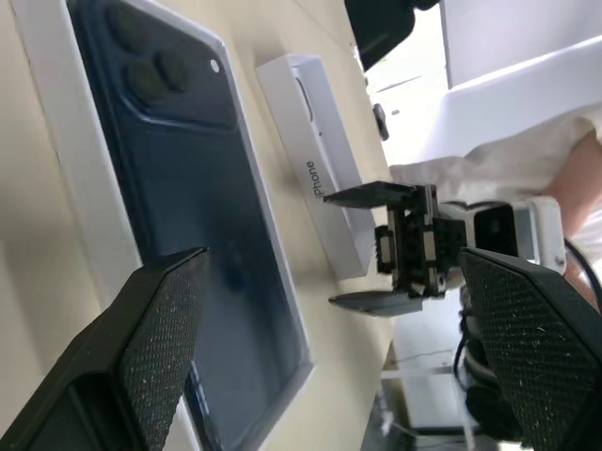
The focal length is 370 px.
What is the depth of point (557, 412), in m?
0.064
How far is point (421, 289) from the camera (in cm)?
24.4
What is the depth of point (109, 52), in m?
0.128
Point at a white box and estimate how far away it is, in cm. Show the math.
Position in the image: (293, 80)
Opposite edges: (285, 56), (364, 274)
Size in pixels = sqrt((364 - 285)^2 + (274 - 56)^2) = 232 px
Physical size ≈ 19.8 cm
Depth = focal length * physical size / size in pixels = 370 * 19.8 / 232 = 31.6 cm
